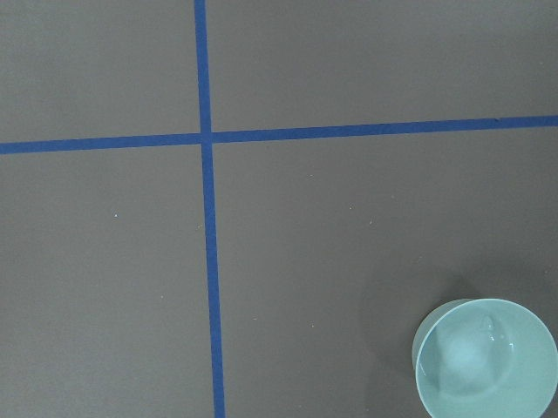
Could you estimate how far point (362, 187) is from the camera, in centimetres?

38.2

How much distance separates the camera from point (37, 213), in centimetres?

37.4

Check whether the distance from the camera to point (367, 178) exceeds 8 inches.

yes

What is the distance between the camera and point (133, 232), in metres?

0.377

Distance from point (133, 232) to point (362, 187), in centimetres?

21.8

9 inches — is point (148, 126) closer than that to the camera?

no

